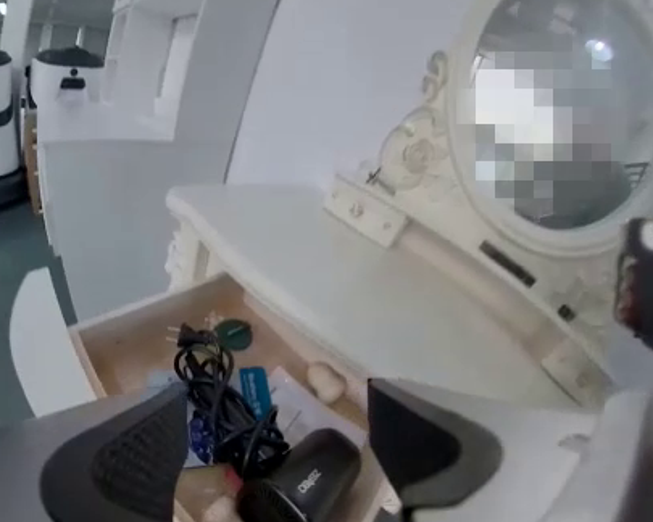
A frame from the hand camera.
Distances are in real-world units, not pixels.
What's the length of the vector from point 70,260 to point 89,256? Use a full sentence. The distance separating point 70,260 and point 89,256 is roughly 6.3 centimetres.
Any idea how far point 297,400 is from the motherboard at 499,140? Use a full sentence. I don't see the motherboard anywhere in the frame.
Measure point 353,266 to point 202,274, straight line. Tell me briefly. Straight-line distance, point 353,266 to point 202,274: 26.5 centimetres.
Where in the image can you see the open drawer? 116,339
